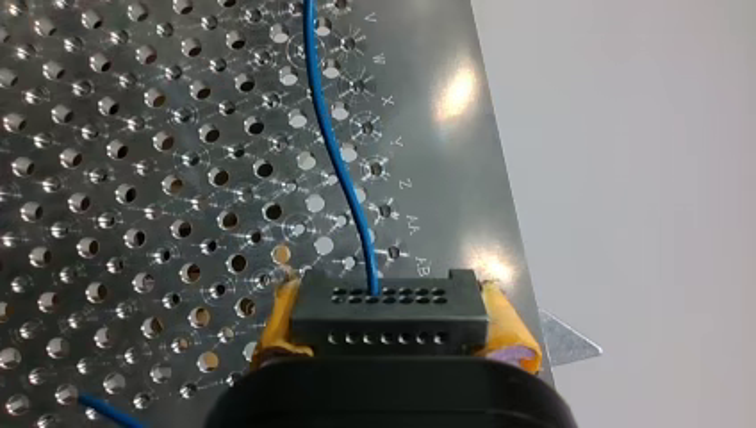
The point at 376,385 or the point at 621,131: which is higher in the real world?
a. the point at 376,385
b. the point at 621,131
a

